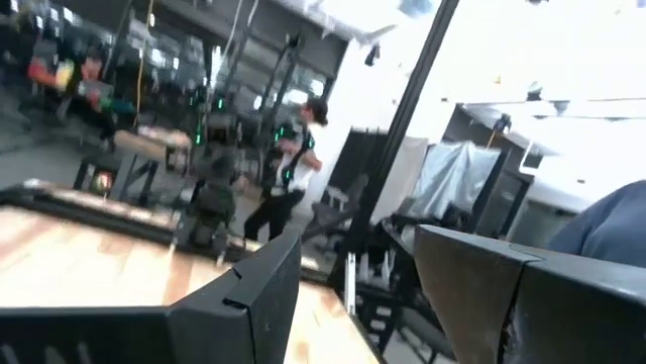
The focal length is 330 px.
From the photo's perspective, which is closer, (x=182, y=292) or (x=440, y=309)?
(x=440, y=309)

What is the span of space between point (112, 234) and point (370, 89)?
348.6cm

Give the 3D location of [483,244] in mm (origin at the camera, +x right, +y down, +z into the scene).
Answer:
(37, 14, 76)

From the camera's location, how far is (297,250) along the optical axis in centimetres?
9.7

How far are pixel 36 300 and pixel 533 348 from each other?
0.568 m

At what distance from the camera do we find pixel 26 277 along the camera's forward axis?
0.451 metres

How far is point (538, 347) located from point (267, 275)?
51 millimetres

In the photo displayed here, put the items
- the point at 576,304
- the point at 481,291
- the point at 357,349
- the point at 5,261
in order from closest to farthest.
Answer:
the point at 576,304 < the point at 481,291 < the point at 5,261 < the point at 357,349

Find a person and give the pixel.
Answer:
[288, 166]

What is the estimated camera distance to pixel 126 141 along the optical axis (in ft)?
5.599

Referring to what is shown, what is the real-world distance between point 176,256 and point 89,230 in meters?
0.173

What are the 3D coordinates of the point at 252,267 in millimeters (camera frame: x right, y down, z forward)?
(-17, 19, 77)

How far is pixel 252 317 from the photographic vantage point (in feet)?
0.205

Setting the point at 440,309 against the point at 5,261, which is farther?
the point at 5,261

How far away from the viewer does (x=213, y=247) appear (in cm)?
76.4

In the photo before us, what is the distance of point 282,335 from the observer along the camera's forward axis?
0.081m

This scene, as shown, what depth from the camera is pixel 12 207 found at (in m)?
0.602

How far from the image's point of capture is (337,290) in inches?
34.80
